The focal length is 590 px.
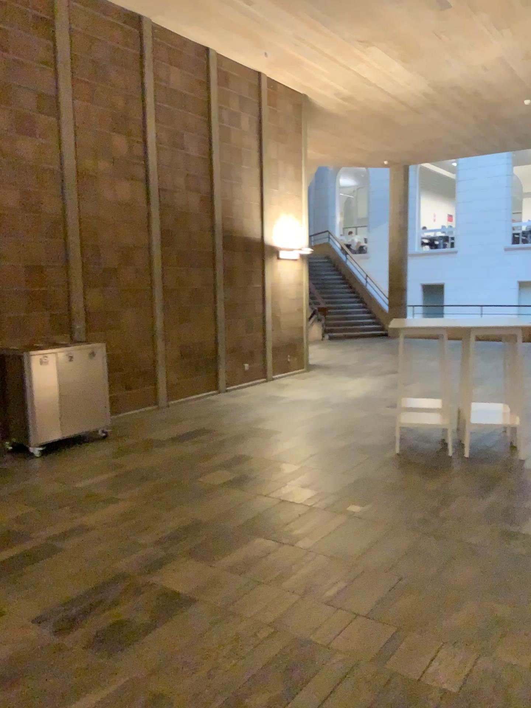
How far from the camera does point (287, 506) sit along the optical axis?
4.15 metres

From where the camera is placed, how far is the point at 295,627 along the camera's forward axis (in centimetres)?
270

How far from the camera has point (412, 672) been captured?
238cm

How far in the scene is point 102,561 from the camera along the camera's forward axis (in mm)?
3377

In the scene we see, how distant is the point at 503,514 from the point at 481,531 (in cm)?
34

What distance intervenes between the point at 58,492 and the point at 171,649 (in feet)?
7.48

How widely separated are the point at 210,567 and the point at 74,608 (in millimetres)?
742

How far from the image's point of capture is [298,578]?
124 inches

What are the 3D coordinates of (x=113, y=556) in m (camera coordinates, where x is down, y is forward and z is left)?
(1.19, 3.44, 0.89)

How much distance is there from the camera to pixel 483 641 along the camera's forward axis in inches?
101

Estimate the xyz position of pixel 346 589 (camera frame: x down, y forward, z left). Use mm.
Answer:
(1210, 3021, -404)

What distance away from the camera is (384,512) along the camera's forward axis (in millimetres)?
4004

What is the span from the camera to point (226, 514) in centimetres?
403

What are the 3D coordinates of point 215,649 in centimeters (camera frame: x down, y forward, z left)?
(128, 255, 22)

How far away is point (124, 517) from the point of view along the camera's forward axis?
4012 mm
